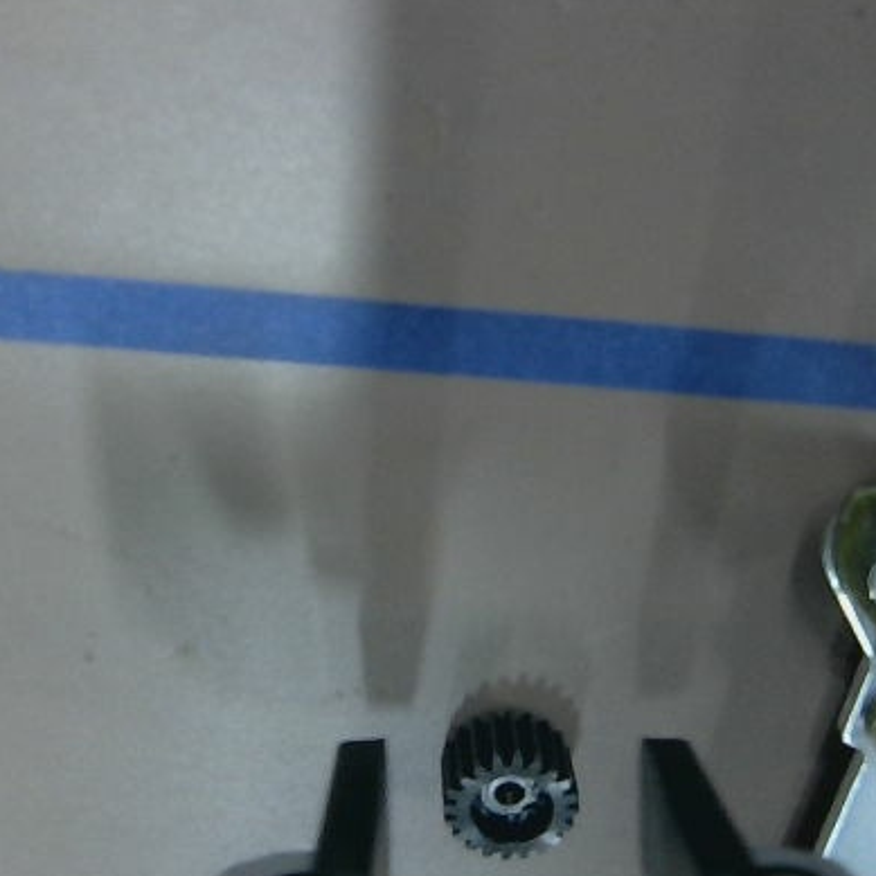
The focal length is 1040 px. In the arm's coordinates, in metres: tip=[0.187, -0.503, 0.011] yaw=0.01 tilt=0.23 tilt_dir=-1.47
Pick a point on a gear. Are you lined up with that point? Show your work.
Gear: at (514, 798)
Spot straight below the gripper: (509, 780)
Offset right in the picture ≈ 0.001 m
Offset up in the picture ≈ -0.006 m
Picture right, in the arm's axes = (cos(yaw), sin(yaw)) = (cos(0.01), sin(0.01)) = (1.000, 0.010)
Picture up, in the arm's axes = (-sin(yaw), cos(yaw)) = (-0.010, 1.000)
Move = offset right × picture right + offset up × picture up = 0.001 × (1.000, 0.010) + (-0.006) × (-0.010, 1.000) = (0.001, -0.006) m
Goal = tip + move = (0.187, -0.503) + (0.001, -0.006) = (0.188, -0.509) m
Distance to move = √(0.001² + (-0.006)²) = 0.006 m
Lined up (within 0.02 m)? 0.006 < 0.02, so yes
